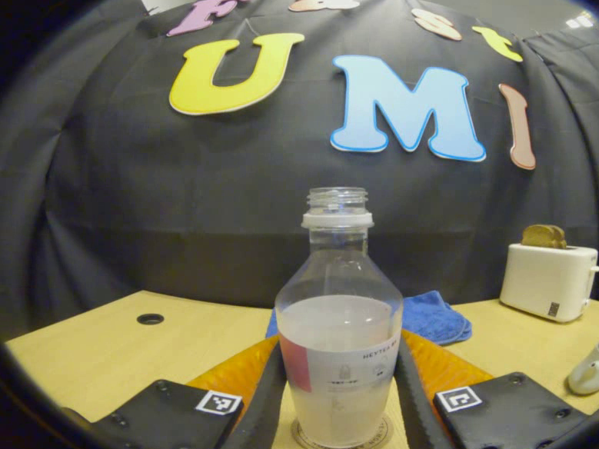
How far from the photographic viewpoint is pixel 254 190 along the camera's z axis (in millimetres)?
479

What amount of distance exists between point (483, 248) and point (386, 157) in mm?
330

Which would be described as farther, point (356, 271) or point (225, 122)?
point (225, 122)

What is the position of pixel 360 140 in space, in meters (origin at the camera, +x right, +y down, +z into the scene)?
(0.120, -0.196, 0.463)

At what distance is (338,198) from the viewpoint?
0.349 ft

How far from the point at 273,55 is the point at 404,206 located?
1.743ft

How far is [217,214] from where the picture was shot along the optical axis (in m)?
0.486

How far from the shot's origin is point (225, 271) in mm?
499

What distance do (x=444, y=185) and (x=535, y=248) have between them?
261 millimetres

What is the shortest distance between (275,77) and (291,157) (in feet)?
0.802

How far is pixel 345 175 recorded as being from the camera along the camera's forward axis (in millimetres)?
467

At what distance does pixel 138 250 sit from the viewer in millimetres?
513

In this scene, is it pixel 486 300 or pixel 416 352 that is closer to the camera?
pixel 416 352

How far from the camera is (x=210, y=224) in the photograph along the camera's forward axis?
0.488 m

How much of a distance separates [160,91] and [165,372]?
70.9cm

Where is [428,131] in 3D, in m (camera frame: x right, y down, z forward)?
(0.280, -0.238, 0.455)

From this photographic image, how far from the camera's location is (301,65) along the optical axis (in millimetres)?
479

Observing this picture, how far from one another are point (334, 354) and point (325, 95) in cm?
54.4

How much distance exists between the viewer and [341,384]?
0.290ft

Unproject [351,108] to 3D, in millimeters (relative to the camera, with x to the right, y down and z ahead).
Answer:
(103, -282, 465)

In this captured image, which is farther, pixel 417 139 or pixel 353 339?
pixel 417 139
